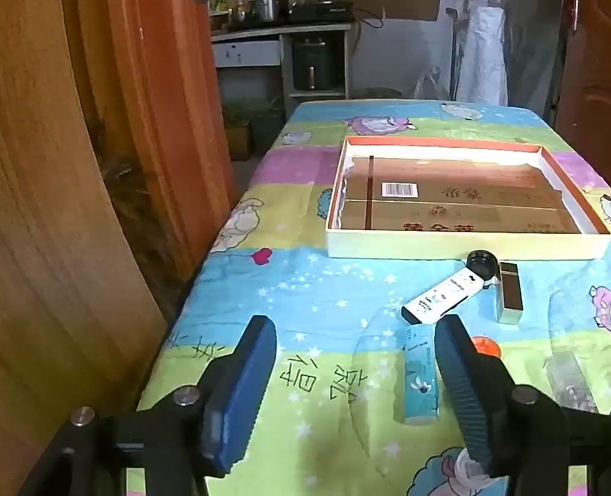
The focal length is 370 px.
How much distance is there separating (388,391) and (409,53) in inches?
85.67

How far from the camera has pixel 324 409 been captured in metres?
0.233

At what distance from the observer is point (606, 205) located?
1.224 feet

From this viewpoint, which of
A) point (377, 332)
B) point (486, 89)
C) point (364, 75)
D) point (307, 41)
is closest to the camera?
point (377, 332)

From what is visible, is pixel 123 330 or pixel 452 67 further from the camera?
pixel 452 67

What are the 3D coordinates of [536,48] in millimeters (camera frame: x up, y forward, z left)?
(935, 1292, -1049)

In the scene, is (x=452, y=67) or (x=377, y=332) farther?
(x=452, y=67)

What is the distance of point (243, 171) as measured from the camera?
194.6 centimetres

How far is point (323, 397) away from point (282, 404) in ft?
0.095

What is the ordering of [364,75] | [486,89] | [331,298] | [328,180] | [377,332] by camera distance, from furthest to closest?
[364,75], [486,89], [328,180], [331,298], [377,332]

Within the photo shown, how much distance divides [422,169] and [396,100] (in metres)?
0.355

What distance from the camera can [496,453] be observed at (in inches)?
2.35

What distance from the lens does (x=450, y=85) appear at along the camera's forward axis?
1.865 m

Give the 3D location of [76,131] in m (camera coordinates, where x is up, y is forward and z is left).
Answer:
(0.073, 0.204, 0.155)

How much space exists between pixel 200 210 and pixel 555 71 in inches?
53.83

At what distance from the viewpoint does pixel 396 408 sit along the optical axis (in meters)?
0.226

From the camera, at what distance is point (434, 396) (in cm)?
22.0

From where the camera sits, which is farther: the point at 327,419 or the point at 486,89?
the point at 486,89

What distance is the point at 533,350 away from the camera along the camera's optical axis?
23.9 cm

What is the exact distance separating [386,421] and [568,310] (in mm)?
189

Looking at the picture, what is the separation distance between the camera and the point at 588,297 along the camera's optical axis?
0.873 ft

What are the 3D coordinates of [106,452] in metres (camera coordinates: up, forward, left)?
(-0.047, 0.067, 0.048)

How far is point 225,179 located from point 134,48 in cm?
19.5
